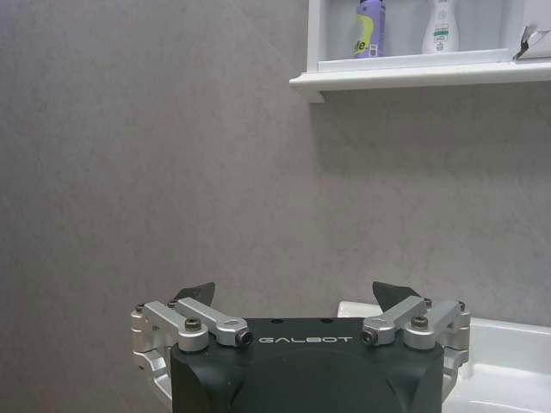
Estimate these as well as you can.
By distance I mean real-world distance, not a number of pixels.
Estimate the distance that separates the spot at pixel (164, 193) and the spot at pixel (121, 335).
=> 38.0 cm.
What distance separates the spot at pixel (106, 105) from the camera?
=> 76.0 cm.
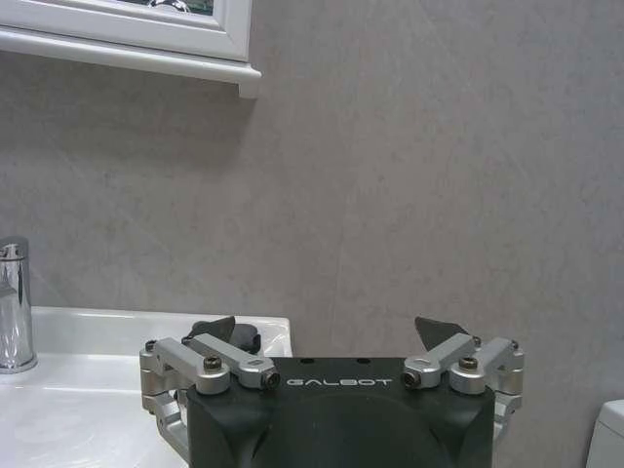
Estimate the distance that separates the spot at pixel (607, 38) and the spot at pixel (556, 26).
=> 10.4 cm.
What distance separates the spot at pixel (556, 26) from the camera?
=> 65.3 cm.
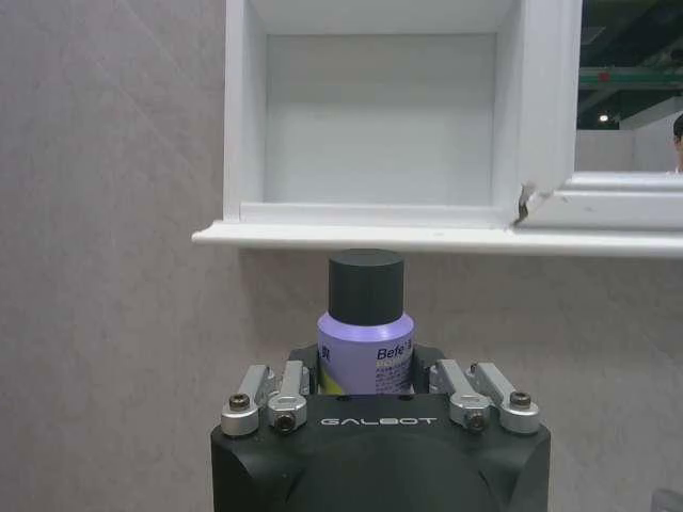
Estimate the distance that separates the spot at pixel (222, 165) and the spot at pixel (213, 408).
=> 30.2 cm.
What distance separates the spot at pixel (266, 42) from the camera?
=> 48.9 cm.
